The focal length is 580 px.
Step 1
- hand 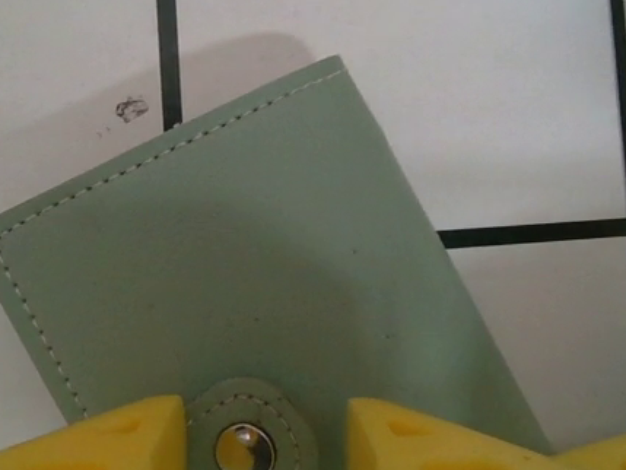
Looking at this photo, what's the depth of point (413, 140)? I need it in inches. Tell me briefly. Estimated at 4.9 inches.
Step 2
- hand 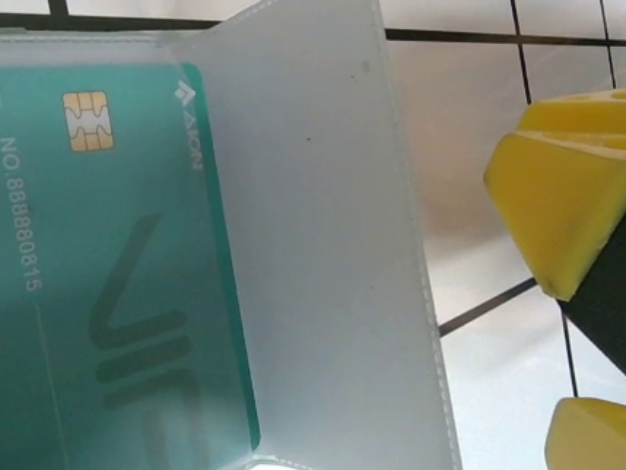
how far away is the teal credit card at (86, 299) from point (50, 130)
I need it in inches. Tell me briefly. Roughly 1.3 inches in a straight line.
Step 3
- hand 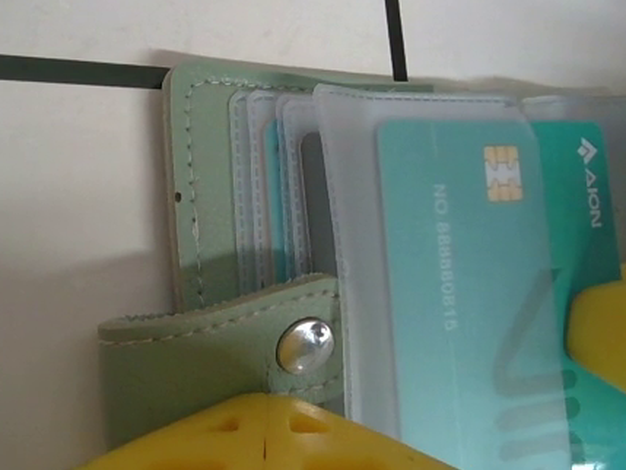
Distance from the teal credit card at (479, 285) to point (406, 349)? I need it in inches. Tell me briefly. About 0.8 inches, straight-line.
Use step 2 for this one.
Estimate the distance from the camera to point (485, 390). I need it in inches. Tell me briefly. About 8.6 inches from the camera.
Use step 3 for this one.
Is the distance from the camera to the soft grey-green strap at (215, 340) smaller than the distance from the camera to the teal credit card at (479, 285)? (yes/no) yes
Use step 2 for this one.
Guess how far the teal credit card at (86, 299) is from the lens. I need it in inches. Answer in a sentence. I'd say 4.2 inches.
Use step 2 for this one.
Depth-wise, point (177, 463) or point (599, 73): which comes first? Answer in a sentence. Point (177, 463) is the nearer one.
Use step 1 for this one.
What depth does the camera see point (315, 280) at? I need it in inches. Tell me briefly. 3.9 inches, roughly.
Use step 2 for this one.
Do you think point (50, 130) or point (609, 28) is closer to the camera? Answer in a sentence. Point (50, 130) is nearer the lens.
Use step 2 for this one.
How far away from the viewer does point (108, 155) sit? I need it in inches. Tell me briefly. Roughly 4.4 inches from the viewpoint.
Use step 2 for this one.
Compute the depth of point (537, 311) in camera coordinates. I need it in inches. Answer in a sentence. Its depth is about 9.8 inches.
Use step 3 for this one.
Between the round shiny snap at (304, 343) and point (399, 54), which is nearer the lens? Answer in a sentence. It looks like the round shiny snap at (304, 343) is nearer.
